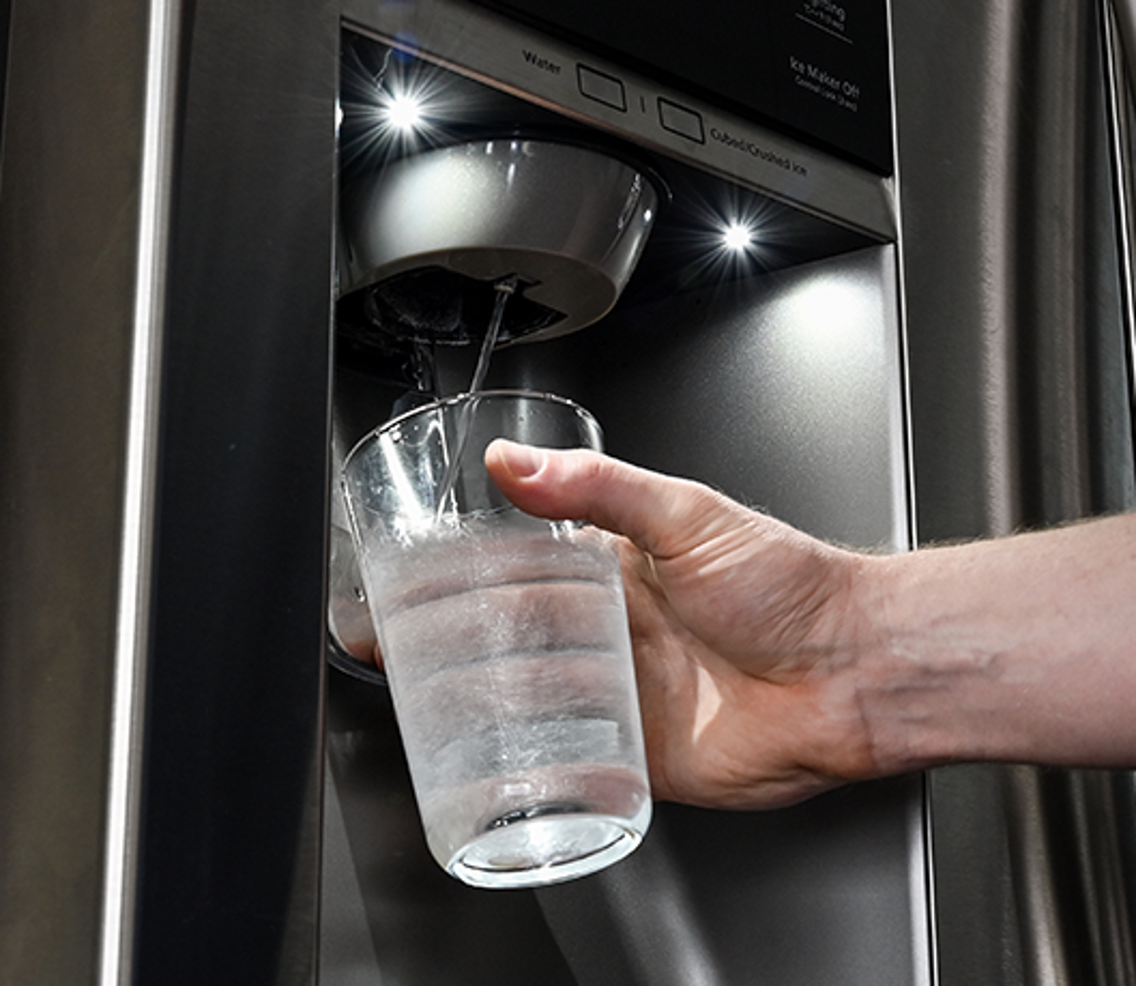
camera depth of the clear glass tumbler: 25.7 in
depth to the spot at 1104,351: 36.2 in
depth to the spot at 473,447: 26.5 in
